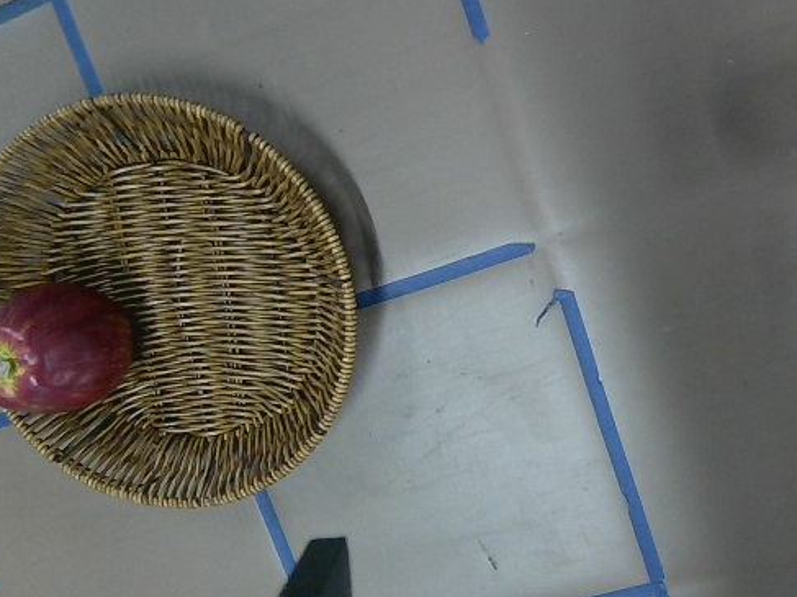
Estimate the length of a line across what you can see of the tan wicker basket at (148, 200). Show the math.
Physical span ≈ 24.9 cm
Edge pixels: (166, 98), (166, 504)
Span in the image = 504 - 98 = 406 px
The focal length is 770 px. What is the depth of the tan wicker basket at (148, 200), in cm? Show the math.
Distance from the camera = focal length × physical span / span in the image = 770 × 24.9 / 406 = 47.2 cm
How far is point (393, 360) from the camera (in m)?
0.485
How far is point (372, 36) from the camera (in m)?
0.441
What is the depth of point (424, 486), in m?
0.502
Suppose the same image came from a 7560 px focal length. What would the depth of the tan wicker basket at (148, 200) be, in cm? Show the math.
Distance from the camera = focal length × physical span / span in the image = 7560 × 24.9 / 406 = 463.7 cm
